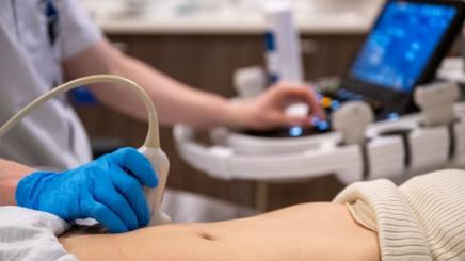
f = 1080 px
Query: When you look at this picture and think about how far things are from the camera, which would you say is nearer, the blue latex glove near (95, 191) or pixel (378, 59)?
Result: The blue latex glove near (95, 191), I think.
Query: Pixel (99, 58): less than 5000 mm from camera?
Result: Yes.
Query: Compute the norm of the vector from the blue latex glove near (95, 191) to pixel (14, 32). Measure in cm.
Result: I get 48.7 cm.
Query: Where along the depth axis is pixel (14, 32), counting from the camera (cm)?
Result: Around 169.0 cm.
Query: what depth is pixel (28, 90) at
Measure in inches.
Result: Approximately 66.5 in.
